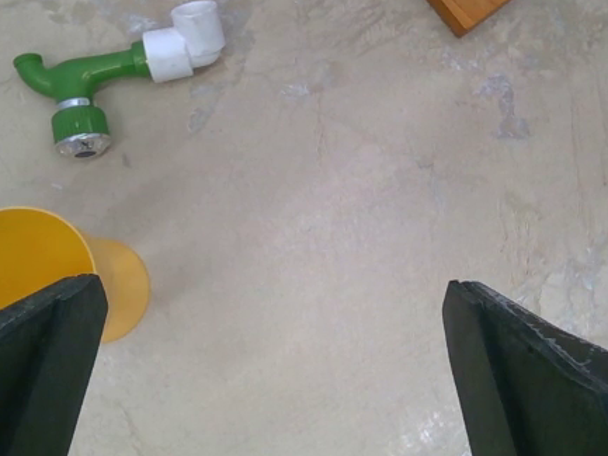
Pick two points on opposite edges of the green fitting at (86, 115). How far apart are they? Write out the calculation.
Actual size ≈ 7.2 cm
Edge pixels: (80, 57), (91, 155)
Apparent size = √((91 - 80)² + (155 - 57)²) = 99 px
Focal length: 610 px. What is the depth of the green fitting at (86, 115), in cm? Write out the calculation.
Depth = focal length × actual size / apparent size = 610 × 7.2 / 99 = 44.4 cm
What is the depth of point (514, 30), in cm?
49.2
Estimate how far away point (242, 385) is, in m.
0.44
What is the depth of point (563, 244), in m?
0.47
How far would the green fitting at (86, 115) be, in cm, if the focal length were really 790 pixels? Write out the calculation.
Depth = focal length × actual size / apparent size = 790 × 7.2 / 99 = 57.5 cm
